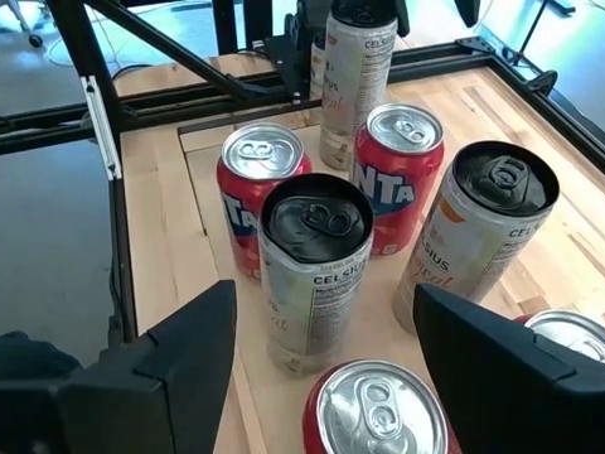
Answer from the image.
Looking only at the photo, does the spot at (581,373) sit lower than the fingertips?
yes
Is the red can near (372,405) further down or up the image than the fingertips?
down
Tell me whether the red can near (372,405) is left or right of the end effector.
right
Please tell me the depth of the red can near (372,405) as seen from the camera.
6.8 inches
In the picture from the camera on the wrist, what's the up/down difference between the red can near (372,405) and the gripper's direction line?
down 3.0 inches
